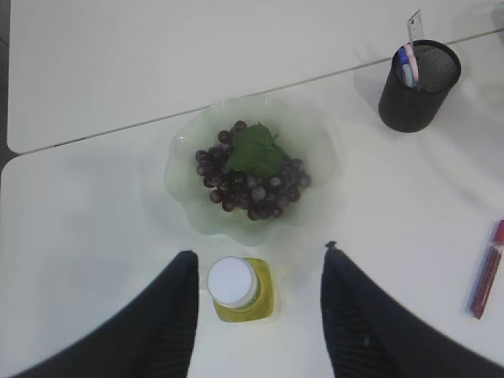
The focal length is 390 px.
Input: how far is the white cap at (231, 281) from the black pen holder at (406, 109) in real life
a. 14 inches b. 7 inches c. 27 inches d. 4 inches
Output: a
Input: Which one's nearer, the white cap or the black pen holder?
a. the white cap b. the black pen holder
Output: a
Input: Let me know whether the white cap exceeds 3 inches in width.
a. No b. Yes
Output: a
